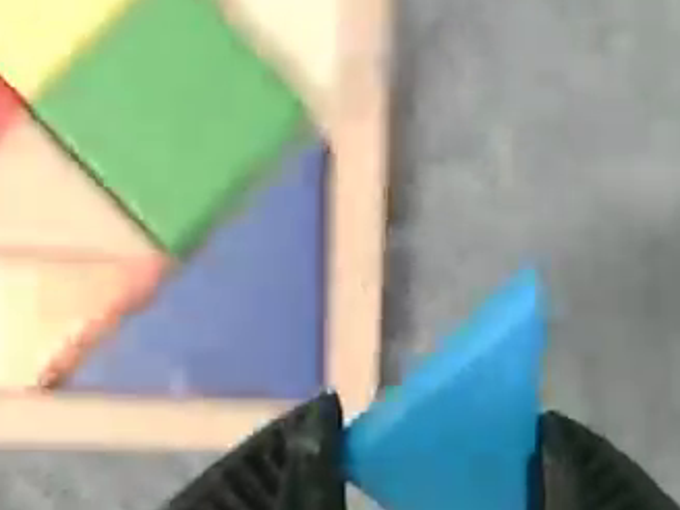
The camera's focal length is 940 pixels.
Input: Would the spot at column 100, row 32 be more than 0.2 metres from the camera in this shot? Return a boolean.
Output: false
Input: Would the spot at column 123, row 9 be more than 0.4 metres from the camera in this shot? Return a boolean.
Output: false
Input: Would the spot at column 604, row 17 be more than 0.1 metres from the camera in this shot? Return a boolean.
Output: true
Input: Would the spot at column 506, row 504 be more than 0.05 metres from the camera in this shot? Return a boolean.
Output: true
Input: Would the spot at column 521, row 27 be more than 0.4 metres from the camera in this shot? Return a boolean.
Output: false
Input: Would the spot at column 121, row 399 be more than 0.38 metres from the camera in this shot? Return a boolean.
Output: false
